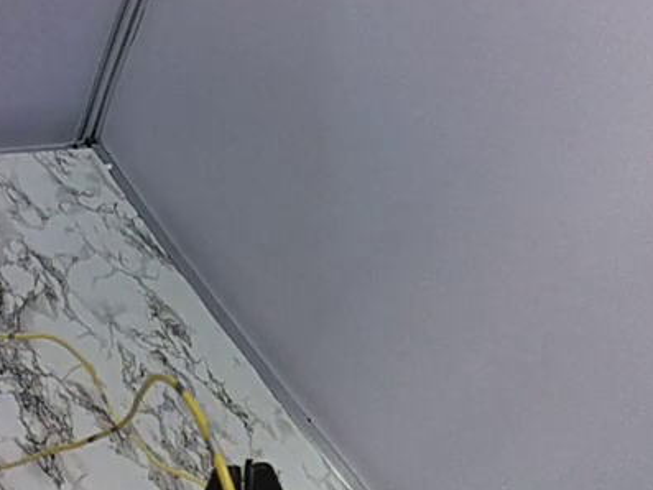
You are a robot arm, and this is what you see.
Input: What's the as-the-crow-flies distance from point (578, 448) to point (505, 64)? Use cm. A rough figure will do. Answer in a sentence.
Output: The distance of point (578, 448) from point (505, 64) is about 40 cm.
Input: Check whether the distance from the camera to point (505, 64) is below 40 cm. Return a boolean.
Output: False
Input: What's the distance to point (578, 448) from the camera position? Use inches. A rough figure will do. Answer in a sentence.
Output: From the viewpoint of this photo, point (578, 448) is 21 in away.
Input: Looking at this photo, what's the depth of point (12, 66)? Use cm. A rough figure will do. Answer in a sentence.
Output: The distance between the lens and point (12, 66) is 78 cm.
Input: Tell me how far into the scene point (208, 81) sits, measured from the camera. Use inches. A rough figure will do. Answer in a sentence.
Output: Point (208, 81) lies at roughly 31 in from the camera.
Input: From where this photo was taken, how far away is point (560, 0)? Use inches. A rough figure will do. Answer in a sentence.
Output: Along the camera's viewing axis, point (560, 0) is 19 in out.
